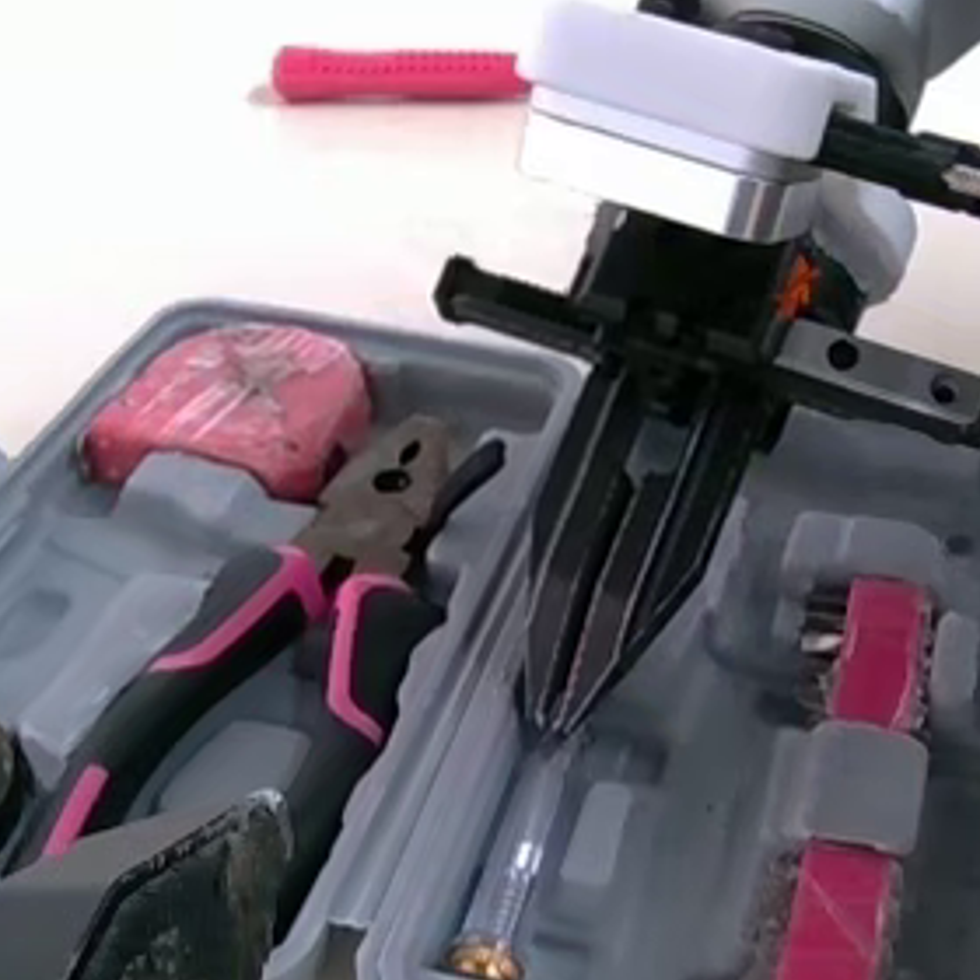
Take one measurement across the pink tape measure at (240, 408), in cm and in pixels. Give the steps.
True span ≈ 6.0 cm
Opposite edges: (114, 397), (368, 421)
Span in the image = √((368 - 114)² + (421 - 397)²) = 255 px
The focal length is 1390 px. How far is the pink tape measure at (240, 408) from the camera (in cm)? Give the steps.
Distance from the camera = focal length · true span / span in the image = 1390 · 6.0 / 255 = 32.7 cm
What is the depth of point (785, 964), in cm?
22.6
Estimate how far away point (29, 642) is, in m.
0.292
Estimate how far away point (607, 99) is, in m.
0.201
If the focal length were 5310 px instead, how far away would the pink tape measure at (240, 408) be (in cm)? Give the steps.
Distance from the camera = focal length · true span / span in the image = 5310 · 6.0 / 255 = 124.9 cm
